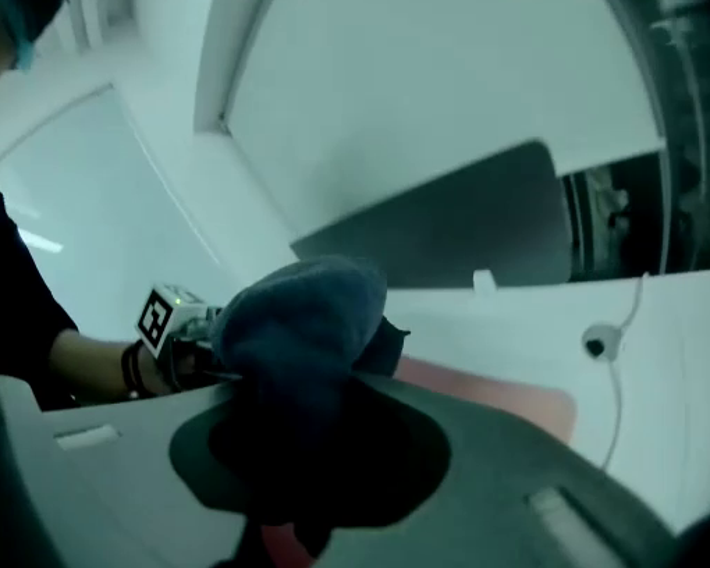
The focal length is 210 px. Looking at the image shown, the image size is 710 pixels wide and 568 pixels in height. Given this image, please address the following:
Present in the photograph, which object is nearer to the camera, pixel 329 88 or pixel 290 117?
pixel 329 88

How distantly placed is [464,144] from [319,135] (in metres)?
0.493

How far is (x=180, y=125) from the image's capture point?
707mm

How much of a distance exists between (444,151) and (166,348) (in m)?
0.667

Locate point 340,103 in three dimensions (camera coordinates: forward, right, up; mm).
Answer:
(524, -25, 555)

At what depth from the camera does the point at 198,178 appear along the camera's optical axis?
2.552 ft

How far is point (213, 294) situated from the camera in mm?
815

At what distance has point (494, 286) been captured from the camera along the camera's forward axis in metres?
0.383

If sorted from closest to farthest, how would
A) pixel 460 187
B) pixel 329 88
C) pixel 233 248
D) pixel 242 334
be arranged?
pixel 242 334, pixel 460 187, pixel 329 88, pixel 233 248

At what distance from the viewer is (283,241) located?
3.287 ft

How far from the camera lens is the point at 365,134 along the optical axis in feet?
1.843

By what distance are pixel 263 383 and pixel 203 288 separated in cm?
95.4

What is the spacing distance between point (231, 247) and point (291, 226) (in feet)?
1.063

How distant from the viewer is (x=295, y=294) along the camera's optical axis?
8.6cm

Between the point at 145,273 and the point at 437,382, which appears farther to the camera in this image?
the point at 145,273

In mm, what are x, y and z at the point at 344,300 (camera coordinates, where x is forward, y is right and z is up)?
(95, -5, -7)

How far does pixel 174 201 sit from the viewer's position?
71.9 cm

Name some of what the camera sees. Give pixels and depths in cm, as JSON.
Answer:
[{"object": "cloth", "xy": [293, 311], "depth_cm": 8.4}]
